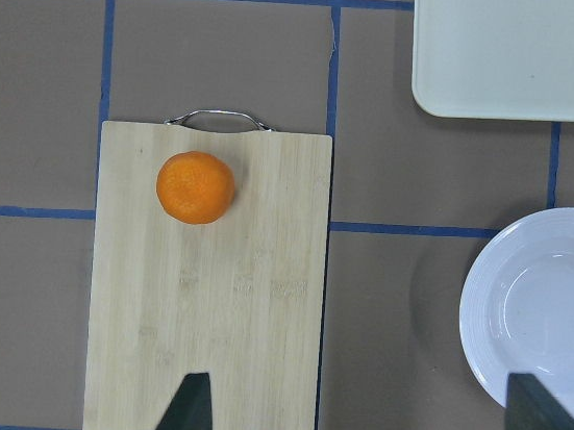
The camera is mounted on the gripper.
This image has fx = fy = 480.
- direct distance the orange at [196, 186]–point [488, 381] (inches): 13.8
